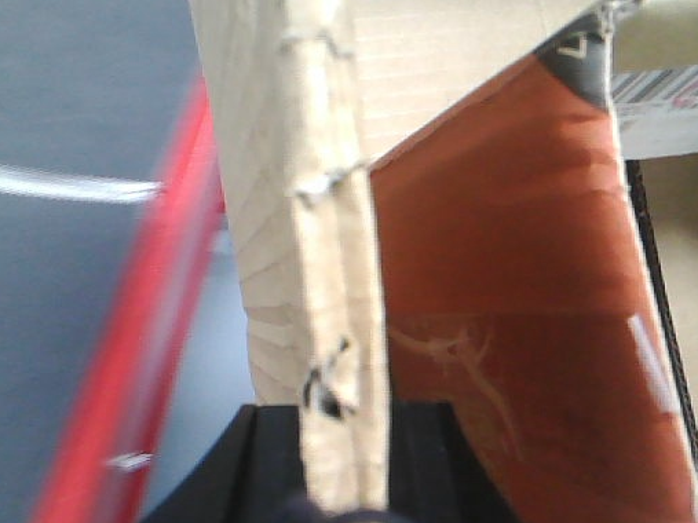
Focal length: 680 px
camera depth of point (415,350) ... 209 millimeters
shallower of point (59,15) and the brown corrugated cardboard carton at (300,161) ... The brown corrugated cardboard carton at (300,161)
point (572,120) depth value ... 112 millimeters
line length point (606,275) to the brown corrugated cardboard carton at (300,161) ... 61 millimeters
